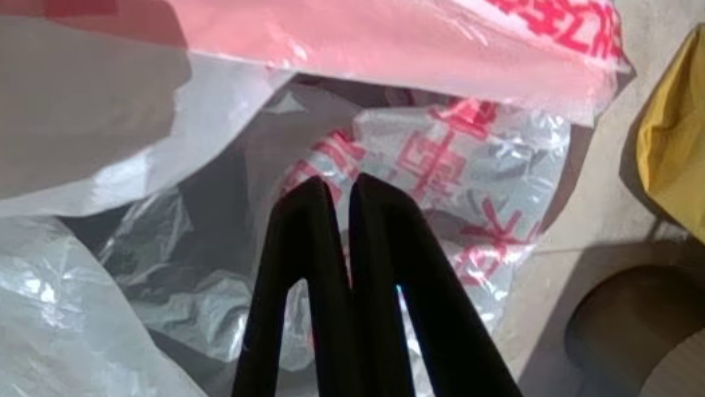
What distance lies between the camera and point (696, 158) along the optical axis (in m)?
0.771

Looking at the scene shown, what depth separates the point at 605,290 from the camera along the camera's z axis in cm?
91.0

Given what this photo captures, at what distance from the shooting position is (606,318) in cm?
89.5

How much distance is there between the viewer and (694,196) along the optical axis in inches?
30.60

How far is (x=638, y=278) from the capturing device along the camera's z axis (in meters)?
0.924

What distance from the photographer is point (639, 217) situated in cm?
88.5
